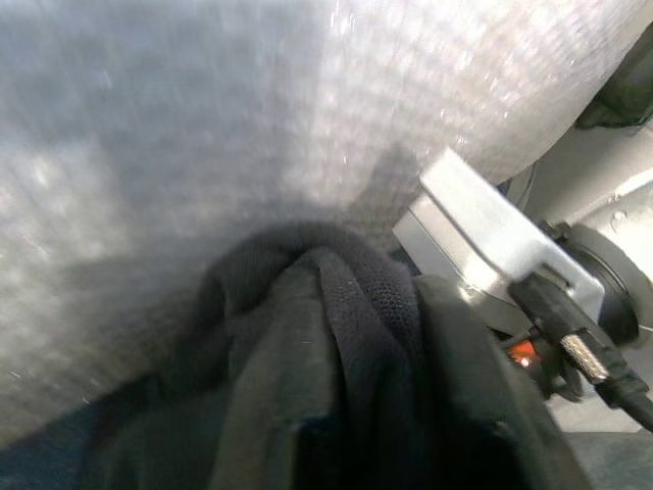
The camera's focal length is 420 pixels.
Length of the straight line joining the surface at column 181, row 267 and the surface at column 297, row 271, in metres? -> 0.054
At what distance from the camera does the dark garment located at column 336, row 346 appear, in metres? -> 0.069
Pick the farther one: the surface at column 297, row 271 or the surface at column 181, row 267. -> surface at column 181, row 267
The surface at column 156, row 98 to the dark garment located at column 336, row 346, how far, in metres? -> 0.062
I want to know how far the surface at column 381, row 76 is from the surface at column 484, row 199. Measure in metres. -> 0.045
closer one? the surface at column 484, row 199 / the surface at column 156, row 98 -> surface at column 156, row 98
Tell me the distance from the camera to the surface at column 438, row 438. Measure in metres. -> 0.065
